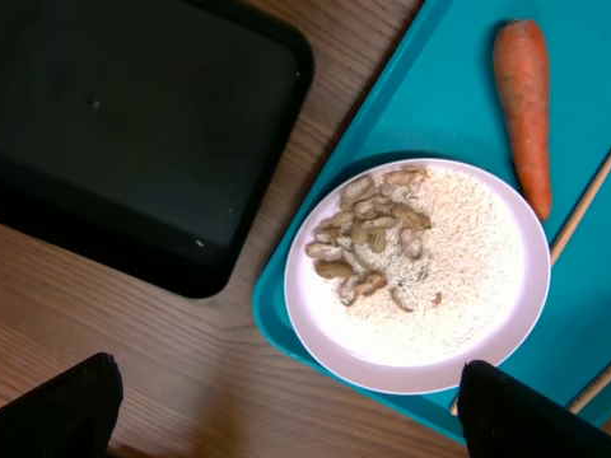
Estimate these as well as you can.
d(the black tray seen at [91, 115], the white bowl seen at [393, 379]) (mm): 299
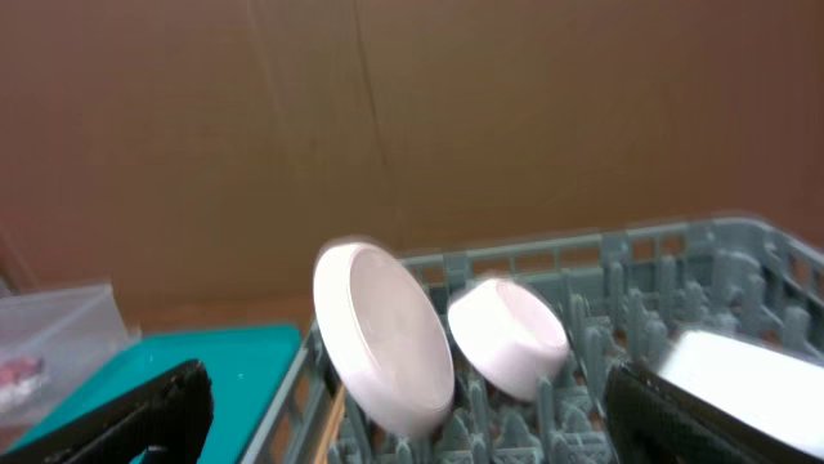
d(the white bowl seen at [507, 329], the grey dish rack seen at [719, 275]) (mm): 297
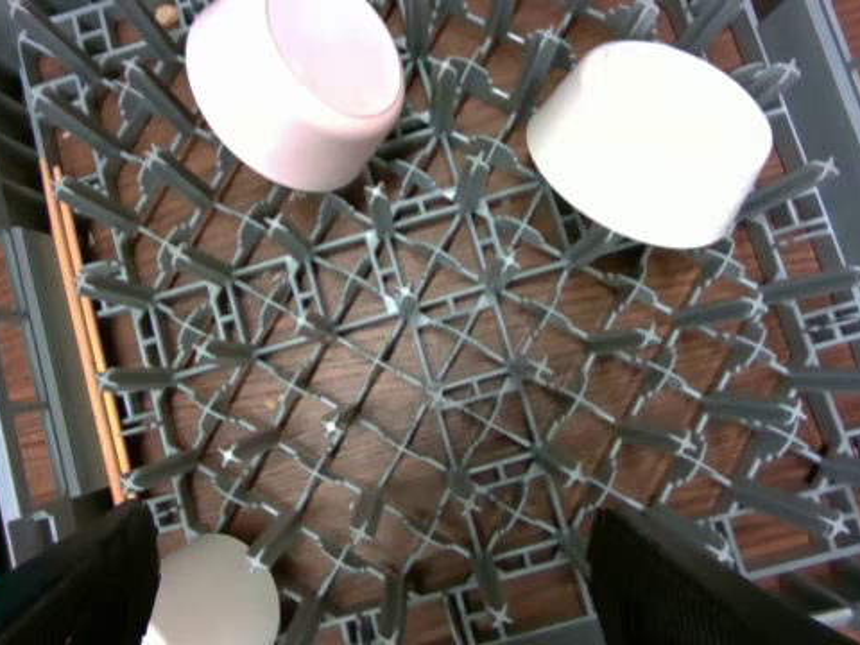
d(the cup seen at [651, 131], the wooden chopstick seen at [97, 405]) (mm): 338
